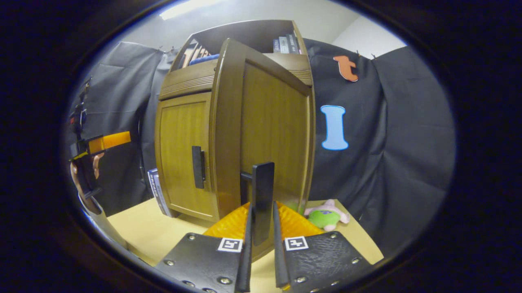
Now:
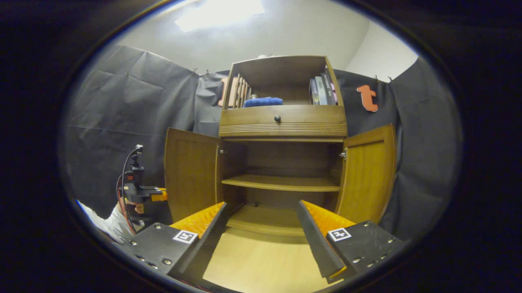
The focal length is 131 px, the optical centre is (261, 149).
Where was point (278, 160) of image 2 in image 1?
hidden
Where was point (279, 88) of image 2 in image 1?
hidden
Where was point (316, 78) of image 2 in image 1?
[280, 38]
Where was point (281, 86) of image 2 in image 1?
hidden
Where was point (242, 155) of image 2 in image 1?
hidden
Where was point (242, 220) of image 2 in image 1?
hidden
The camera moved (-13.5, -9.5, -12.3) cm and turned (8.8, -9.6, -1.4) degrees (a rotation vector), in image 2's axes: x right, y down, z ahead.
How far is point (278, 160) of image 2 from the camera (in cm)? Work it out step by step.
Same point in image 1: hidden, so can't triangulate
Estimated depth ≈ 87.4 cm
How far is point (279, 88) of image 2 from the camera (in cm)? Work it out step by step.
Same point in image 1: hidden, so can't triangulate
Estimated depth ≈ 95.0 cm
